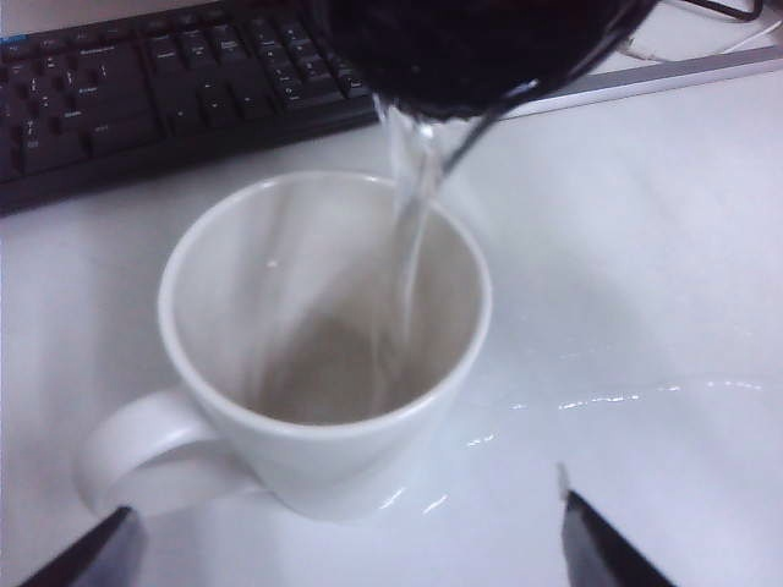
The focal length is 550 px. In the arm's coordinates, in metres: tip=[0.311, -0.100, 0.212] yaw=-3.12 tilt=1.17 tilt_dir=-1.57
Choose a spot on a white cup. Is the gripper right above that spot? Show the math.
White cup: pixel (267, 296)
Where the gripper would land: below the image
Error right in the image ≈ -0.035 m
Error up in the image ≈ 0.088 m
Image right, in the arm's axes = (cos(yaw), sin(yaw)) = (cos(-3.12), sin(-3.12)) = (-1.000, -0.022)
Image up, in the arm's axes = (-sin(yaw), cos(yaw)) = (0.022, -1.000)
Move = error right × image right + error up × image up = -0.035 × (-1.000, -0.022) + 0.088 × (0.022, -1.000) = (0.037, -0.087) m
Goal = tip + move = (0.311, -0.100) + (0.037, -0.087) = (0.348, -0.187) m
Length of the move = √(0.037² + (-0.087)²) = 0.095 m
Lined up (within 0.02 m)? 0.095 ≥ 0.02, so no
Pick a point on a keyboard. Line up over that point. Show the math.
Keyboard: pixel (148, 94)
Where the gripper would land: below the image
Error right in the image ≈ -0.137 m
Error up in the image ≈ 0.260 m
Image right, in the arm's axes = (cos(yaw), sin(yaw)) = (cos(-3.12), sin(-3.12)) = (-1.000, -0.022)
Image up, in the arm's axes = (-sin(yaw), cos(yaw)) = (0.022, -1.000)
Move = error right × image right + error up × image up = -0.137 × (-1.000, -0.022) + 0.260 × (0.022, -1.000) = (0.143, -0.257) m
Goal = tip + move = (0.311, -0.100) + (0.143, -0.257) = (0.454, -0.357) m
Length of the move = √(0.143² + (-0.257)²) = 0.294 m
Already lined up (within 0.02 m)? 0.294 ≥ 0.02, so no
